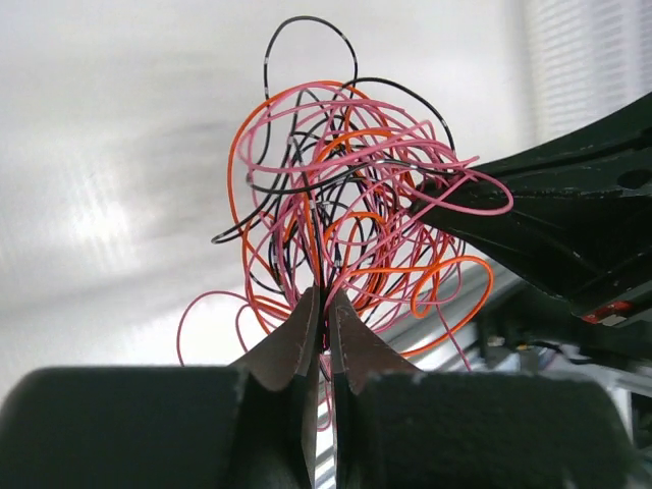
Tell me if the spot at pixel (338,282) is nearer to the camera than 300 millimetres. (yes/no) yes
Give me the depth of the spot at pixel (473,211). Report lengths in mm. 156
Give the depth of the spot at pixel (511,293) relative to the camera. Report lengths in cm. 43.9
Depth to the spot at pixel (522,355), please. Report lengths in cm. 45.0
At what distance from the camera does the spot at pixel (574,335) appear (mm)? 395
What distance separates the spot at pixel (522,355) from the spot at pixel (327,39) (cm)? 39.6
